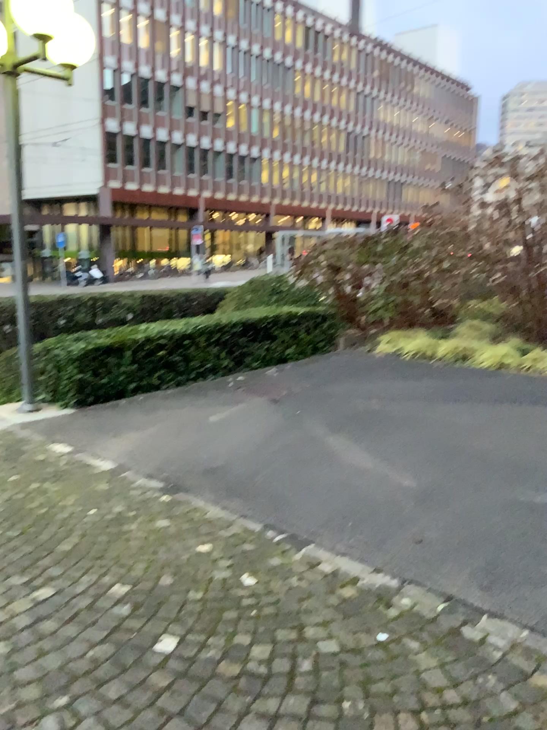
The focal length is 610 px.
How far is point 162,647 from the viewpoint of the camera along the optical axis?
2365mm

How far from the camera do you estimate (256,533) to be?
3348 mm

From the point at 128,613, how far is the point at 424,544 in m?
1.57

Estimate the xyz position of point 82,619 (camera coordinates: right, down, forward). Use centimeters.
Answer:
(-80, 111, 256)

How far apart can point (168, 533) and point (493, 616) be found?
5.58ft

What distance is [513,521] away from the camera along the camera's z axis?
3.49 meters

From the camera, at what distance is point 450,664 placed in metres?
2.28

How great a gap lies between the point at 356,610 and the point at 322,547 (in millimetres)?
584

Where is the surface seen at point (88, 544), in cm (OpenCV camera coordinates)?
(-98, 100, 322)

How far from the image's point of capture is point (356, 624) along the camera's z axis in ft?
8.28

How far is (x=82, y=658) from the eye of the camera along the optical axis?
231 centimetres

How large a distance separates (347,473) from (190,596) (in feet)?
5.92

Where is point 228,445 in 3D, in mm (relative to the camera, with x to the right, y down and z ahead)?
(-356, 704, 4855)

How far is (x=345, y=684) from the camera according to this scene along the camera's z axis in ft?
7.09

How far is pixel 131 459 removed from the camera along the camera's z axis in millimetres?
4512

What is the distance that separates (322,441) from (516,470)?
1.47 m

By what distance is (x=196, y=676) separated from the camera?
2.21 meters
